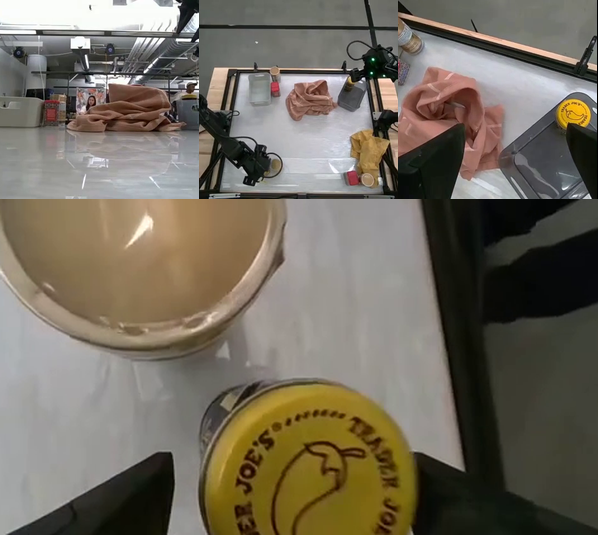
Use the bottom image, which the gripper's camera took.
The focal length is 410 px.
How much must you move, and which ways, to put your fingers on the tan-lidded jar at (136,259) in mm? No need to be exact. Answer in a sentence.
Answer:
Along the gripper's own axes, the tan-lidded jar at (136,259) is offset from the fingertips by 34 mm to the left, 54 mm up and 10 mm back.
